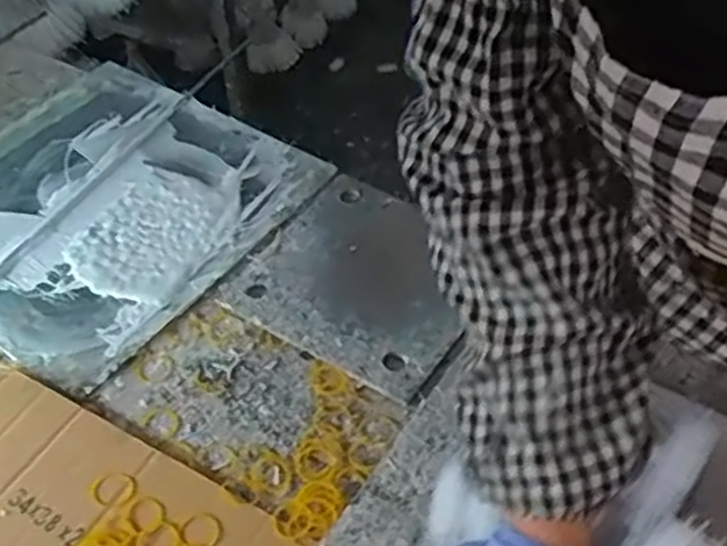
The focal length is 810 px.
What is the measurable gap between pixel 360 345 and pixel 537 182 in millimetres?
284

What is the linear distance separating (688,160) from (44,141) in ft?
2.385

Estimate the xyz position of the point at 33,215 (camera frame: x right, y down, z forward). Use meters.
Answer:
(-0.314, -0.055, 0.759)

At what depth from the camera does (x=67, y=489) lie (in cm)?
56.1

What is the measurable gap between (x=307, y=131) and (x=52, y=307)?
129.0cm

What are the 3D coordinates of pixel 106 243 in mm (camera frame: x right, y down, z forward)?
(-235, -27, 733)

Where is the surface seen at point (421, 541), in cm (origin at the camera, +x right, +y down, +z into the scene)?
(3.9, 17.7, 53.4)

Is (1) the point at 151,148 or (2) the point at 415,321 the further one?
(1) the point at 151,148

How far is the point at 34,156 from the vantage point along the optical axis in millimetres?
819

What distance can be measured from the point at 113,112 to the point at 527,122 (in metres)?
0.624

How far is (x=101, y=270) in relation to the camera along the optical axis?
0.708 meters

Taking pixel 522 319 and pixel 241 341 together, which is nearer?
pixel 522 319

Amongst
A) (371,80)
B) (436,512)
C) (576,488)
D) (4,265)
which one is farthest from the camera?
(371,80)

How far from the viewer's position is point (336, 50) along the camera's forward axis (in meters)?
1.992

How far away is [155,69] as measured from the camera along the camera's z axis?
5.421 ft

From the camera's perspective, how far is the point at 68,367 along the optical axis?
2.114 ft

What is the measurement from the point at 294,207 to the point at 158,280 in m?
0.148

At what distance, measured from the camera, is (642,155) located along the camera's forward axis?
0.276m

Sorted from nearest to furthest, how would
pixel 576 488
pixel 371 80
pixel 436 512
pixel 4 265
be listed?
pixel 576 488, pixel 436 512, pixel 4 265, pixel 371 80

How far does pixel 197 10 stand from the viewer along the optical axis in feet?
5.197

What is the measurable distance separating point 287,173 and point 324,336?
0.204 m

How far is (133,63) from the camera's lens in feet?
5.239

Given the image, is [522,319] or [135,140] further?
[135,140]
